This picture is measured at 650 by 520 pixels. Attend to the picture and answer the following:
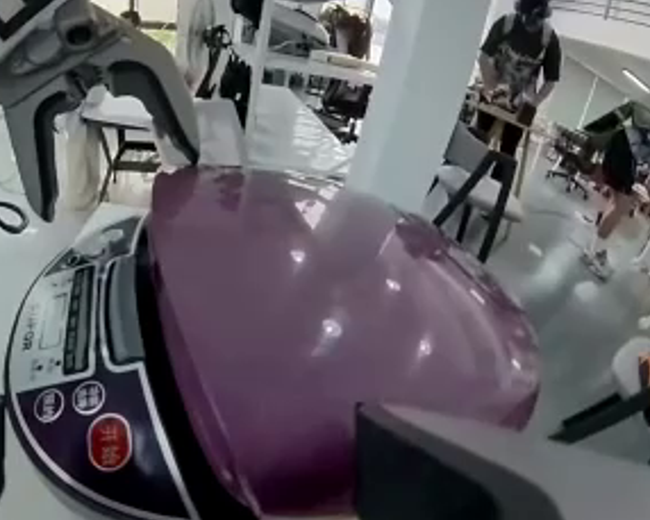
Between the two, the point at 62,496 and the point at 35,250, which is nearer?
the point at 62,496

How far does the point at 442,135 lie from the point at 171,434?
1.315 metres

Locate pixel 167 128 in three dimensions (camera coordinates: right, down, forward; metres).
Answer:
(-0.109, -0.098, 0.220)

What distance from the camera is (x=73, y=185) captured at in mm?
1502

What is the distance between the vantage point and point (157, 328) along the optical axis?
0.154 metres

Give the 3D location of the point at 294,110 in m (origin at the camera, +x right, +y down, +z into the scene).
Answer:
(-0.164, -1.039, 2.307)

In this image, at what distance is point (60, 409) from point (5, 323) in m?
1.476

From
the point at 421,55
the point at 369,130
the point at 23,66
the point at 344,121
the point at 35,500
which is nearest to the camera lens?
the point at 23,66

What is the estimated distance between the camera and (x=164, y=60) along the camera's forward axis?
0.641ft

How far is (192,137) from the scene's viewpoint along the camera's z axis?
0.730 ft

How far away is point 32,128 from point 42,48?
55 millimetres

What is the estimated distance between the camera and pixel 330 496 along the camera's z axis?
120 mm

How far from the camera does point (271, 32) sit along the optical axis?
1523 millimetres

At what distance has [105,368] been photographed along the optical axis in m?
0.131

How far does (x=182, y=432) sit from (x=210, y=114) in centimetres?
108.8

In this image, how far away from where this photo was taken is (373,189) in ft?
4.276

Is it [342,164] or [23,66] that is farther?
[342,164]

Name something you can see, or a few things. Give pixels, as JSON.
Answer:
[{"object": "purple lid", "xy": [337, 312]}]
